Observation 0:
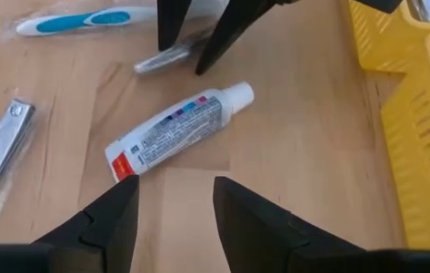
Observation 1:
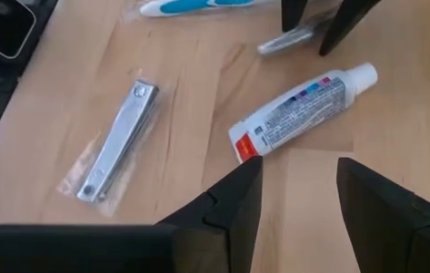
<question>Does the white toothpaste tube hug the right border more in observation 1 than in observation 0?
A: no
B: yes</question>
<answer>B</answer>
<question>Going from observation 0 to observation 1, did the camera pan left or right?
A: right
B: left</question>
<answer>B</answer>
